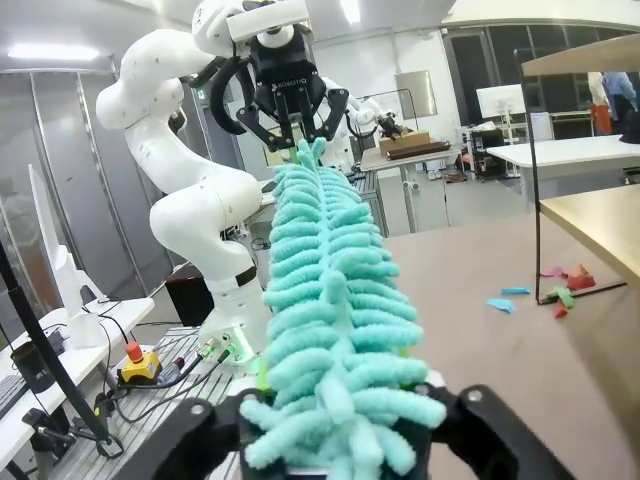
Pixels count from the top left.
Operator: Between the point at <523, 369> and the point at <83, 107>, which is nearer the lens?
Robot: The point at <523, 369>
Operator: Between the point at <148, 64> and the point at <101, 156>, which is nearer the lens?
Robot: The point at <148, 64>
Operator: Between the point at <528, 215> and the point at <527, 38>, which is nearer the lens?
Robot: The point at <528, 215>
